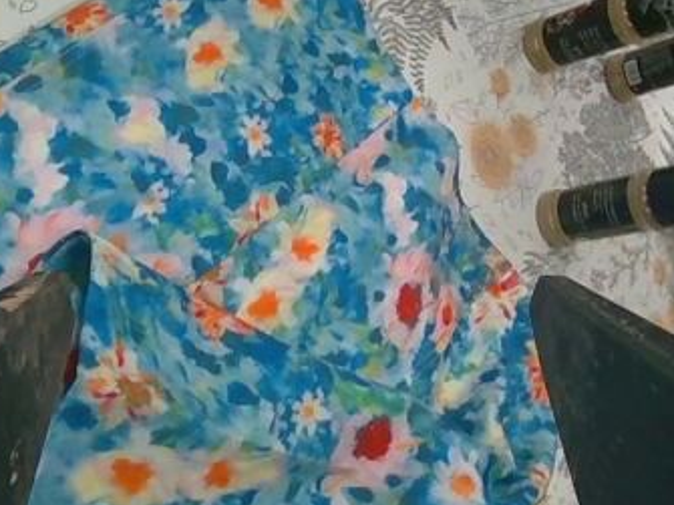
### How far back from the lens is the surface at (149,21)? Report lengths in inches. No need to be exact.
Approximately 13 in.

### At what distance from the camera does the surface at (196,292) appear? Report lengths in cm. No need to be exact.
Approximately 34 cm.

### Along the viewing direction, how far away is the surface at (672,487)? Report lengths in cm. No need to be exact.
Depth: 10 cm.

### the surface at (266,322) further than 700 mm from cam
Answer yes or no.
no

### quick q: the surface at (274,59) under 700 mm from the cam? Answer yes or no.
yes

